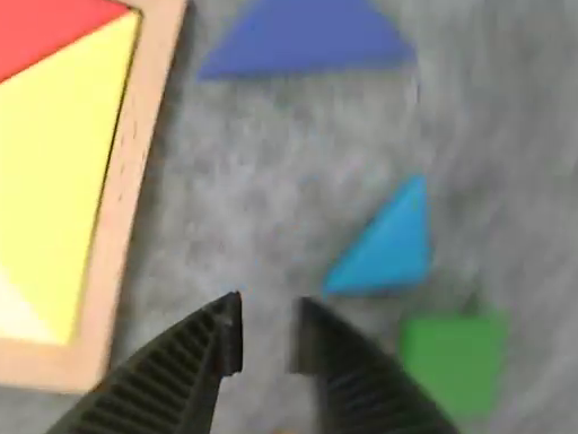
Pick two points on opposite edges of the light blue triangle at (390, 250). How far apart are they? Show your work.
True span: about 2.5 cm
Edges: (364, 228), (422, 278)
Span in the image = sqrt((422 - 364)^2 + (278 - 228)^2) = 77 px
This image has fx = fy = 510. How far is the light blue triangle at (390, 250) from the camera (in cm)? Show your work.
Distance = focal length * true span / span in the image = 510 * 2.5 / 77 = 16.6 cm
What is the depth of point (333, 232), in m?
0.164
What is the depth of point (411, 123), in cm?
16.2
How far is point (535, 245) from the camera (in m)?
0.179
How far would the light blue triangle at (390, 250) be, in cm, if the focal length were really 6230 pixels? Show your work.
Distance = focal length * true span / span in the image = 6230 * 2.5 / 77 = 202.3 cm
